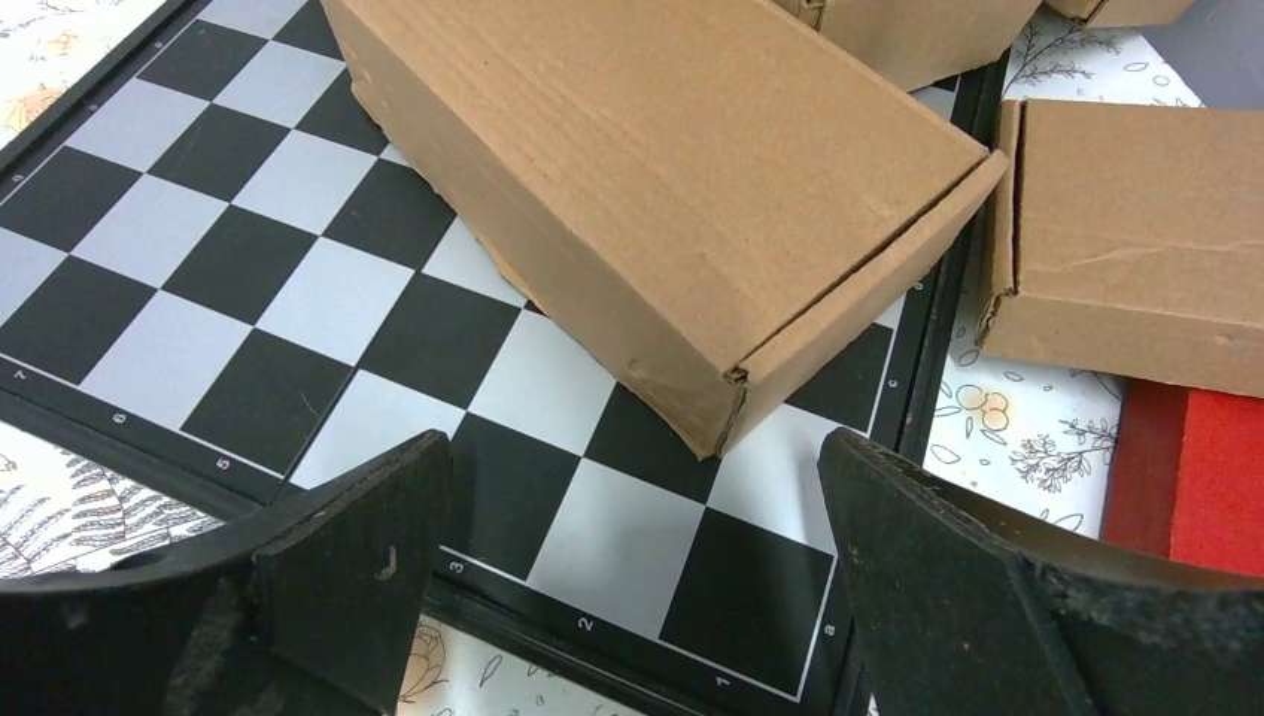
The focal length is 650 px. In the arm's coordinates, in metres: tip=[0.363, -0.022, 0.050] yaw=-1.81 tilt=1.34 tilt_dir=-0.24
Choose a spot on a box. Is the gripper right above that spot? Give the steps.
Box: pixel (1126, 208)
Spot straight below the gripper: (635, 478)
Error right in the image ≈ 0.138 m
Error up in the image ≈ 0.068 m
Image right, in the arm's axes = (cos(yaw), sin(yaw)) = (cos(-1.81), sin(-1.81)) = (-0.237, -0.972)
Image up, in the arm's axes = (-sin(yaw), cos(yaw)) = (0.972, -0.237)
Move = error right × image right + error up × image up = 0.138 × (-0.237, -0.972) + 0.068 × (0.972, -0.237) = (0.033, -0.150) m
New position = tip + move = (0.363, -0.022) + (0.033, -0.150) = (0.396, -0.172) m
Length of the move = √(0.033² + (-0.150)²) = 0.154 m
Lined up (within 0.02 m)? 0.154 ≥ 0.02, so no
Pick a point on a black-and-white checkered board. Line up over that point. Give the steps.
Black-and-white checkered board: pixel (266, 316)
Spot straight below the gripper: (635, 478)
Error right in the image ≈ -0.111 m
Error up in the image ≈ 0.050 m
Image right, in the arm's axes = (cos(yaw), sin(yaw)) = (cos(-1.81), sin(-1.81)) = (-0.237, -0.972)
Image up, in the arm's axes = (-sin(yaw), cos(yaw)) = (0.972, -0.237)
Move = error right × image right + error up × image up = -0.111 × (-0.237, -0.972) + 0.050 × (0.972, -0.237) = (0.075, 0.096) m
New position = tip + move = (0.363, -0.022) + (0.075, 0.096) = (0.438, 0.074) m
Length of the move = √(0.075² + 0.096²) = 0.122 m
Lined up to begin with (within 0.02 m)? 0.122 ≥ 0.02, so no
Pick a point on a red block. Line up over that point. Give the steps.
Red block: pixel (1182, 515)
Spot straight below the gripper: (635, 478)
Error right in the image ≈ 0.144 m
Error up in the image ≈ -0.011 m
Image right, in the arm's axes = (cos(yaw), sin(yaw)) = (cos(-1.81), sin(-1.81)) = (-0.237, -0.972)
Image up, in the arm's axes = (-sin(yaw), cos(yaw)) = (0.972, -0.237)
Move = error right × image right + error up × image up = 0.144 × (-0.237, -0.972) + (-0.011) × (0.972, -0.237) = (-0.045, -0.137) m
New position = tip + move = (0.363, -0.022) + (-0.045, -0.137) = (0.318, -0.159) m
Length of the move = √((-0.045)² + (-0.137)²) = 0.144 m
Lined up to begin with (within 0.02 m)? 0.144 ≥ 0.02, so no
